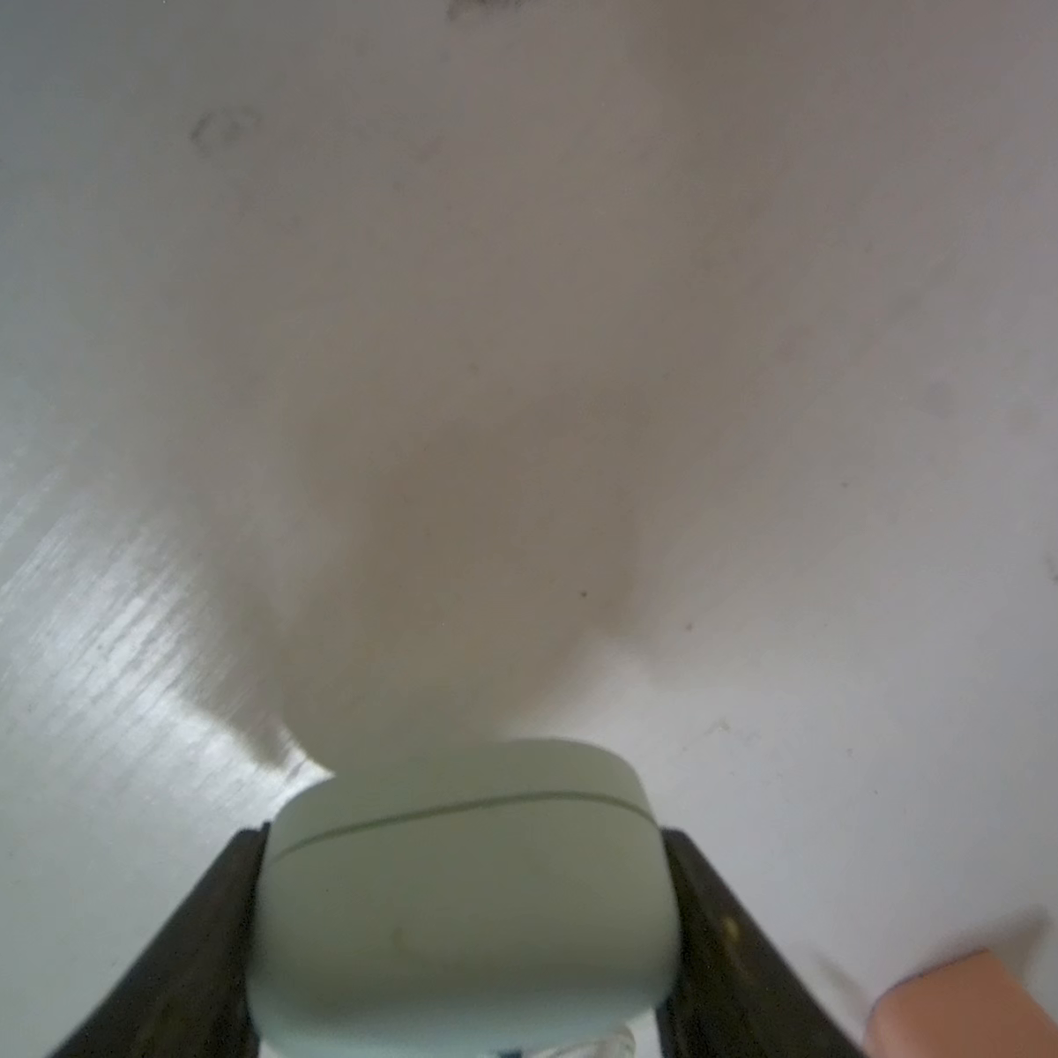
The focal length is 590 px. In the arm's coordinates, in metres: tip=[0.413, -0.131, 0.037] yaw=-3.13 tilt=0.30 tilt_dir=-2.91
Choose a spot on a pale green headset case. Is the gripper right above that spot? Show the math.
Pale green headset case: at (461, 917)
Spot straight below the gripper: (461, 860)
Gap right in the image ~ -0.006 m
Gap up in the image ~ 0.013 m, after correcting for the viewing angle (in raw pixels, the point is below the landing spot)
Image right, in the arm's axes = (cos(yaw), sin(yaw)) = (cos(-3.13), sin(-3.13)) = (-1.000, -0.012)
Image up, in the arm's axes = (-sin(yaw), cos(yaw)) = (0.012, -1.000)
Move = gap right * image right + gap up * image up = -0.006 * (-1.000, -0.012) + 0.013 * (0.012, -1.000) = (0.006, -0.013) m
New position = tip + move = (0.413, -0.131) + (0.006, -0.013) = (0.419, -0.144) m
Length of the move = sqrt(0.006**2 + (-0.013)**2) = 0.014 m
Lined up (within 0.02 m)? 0.014 < 0.02, so yes
